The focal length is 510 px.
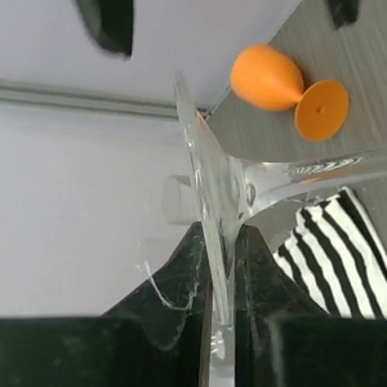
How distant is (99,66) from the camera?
0.861m

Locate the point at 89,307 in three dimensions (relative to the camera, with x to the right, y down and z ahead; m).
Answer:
(-0.160, 0.177, 0.803)

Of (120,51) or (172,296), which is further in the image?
(120,51)

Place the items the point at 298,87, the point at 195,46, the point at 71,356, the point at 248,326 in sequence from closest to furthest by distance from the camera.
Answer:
the point at 71,356 → the point at 248,326 → the point at 298,87 → the point at 195,46

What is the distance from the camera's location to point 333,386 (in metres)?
0.032

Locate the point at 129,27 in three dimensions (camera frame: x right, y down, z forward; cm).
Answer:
(-1.6, -4.3, 13.0)

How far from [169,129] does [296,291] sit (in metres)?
0.926

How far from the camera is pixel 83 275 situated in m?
0.821

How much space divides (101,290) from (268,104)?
0.400 m

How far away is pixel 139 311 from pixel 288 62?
61.8cm

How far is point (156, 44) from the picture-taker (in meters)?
0.828

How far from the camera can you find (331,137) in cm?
62.5

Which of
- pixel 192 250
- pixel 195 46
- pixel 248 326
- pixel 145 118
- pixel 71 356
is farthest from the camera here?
pixel 145 118

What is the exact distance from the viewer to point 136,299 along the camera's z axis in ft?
0.292

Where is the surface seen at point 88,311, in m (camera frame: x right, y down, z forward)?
(-0.161, 0.182, 0.800)

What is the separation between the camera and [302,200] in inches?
26.53

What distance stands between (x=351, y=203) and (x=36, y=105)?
1.928 ft

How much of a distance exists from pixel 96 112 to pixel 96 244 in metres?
0.257

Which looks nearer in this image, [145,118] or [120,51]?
[120,51]

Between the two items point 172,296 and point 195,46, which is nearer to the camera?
point 172,296

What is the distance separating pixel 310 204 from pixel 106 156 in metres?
0.423

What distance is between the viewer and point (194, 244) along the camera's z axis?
121 mm

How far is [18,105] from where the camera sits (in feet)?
2.934
